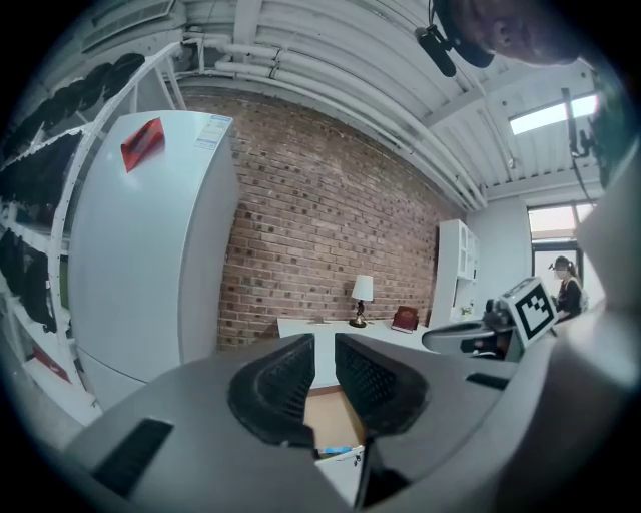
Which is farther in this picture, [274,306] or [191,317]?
[274,306]

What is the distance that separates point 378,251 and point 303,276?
2.261ft

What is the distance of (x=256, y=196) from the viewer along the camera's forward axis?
0.917m

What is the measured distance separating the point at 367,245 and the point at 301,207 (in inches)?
24.22

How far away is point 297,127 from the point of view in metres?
1.023

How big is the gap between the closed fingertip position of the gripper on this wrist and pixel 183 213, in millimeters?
426

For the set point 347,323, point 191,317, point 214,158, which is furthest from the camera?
point 347,323

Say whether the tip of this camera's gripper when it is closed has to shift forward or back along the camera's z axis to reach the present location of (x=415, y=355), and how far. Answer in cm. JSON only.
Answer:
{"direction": "back", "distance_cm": 5.2}

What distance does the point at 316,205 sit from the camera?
107.6 cm

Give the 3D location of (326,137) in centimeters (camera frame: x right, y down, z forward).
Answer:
(3.0, -103.7, 111.6)

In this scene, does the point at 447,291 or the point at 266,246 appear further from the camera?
the point at 447,291

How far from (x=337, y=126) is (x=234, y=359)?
169.8cm

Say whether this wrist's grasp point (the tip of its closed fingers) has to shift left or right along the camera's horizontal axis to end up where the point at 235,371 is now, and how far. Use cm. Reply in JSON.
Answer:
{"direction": "left", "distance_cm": 4.5}

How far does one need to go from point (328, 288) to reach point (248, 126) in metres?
1.389

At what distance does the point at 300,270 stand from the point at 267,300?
29.9 centimetres

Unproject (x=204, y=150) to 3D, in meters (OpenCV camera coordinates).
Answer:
(-0.322, -0.289, 0.299)

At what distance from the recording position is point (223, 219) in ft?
2.008

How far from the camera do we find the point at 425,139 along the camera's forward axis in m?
1.170

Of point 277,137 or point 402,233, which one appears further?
point 402,233

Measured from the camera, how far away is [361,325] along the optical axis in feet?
3.357

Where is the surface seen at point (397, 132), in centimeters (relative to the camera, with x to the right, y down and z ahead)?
(72.6, -120.7, 113.5)

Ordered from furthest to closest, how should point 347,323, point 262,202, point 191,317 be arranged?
point 347,323 > point 262,202 > point 191,317

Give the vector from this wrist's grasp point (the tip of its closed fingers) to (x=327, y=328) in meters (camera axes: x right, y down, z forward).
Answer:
(0.022, 0.420, 0.827)

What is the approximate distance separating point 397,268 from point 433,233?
2.738ft

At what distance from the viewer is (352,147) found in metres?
1.214

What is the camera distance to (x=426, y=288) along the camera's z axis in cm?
157.1

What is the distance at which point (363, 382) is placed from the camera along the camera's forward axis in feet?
0.225
